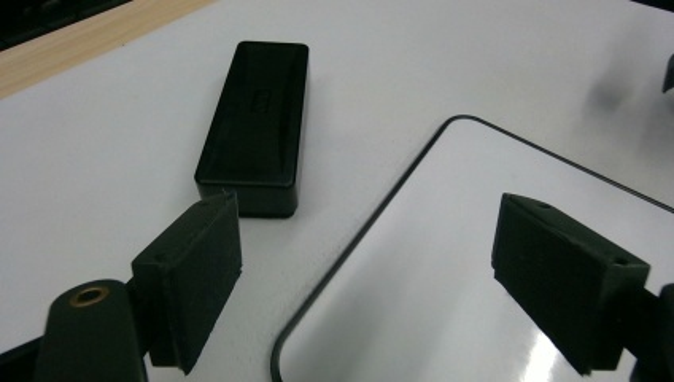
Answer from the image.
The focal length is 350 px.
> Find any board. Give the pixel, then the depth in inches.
(479, 263), 7.0 inches
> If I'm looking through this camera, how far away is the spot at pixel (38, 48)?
From where the picture was taken, the spot at pixel (38, 48) is about 11.6 inches away.
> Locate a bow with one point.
I can't tell, because I don't see any bow.
